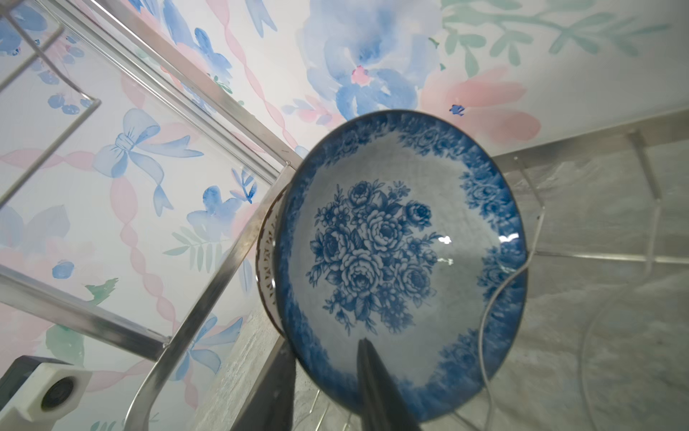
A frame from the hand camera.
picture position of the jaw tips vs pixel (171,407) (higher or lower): higher
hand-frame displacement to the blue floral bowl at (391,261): right 0.03 meters; up 0.01 meters; forward 0.04 meters
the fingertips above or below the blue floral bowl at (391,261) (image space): below
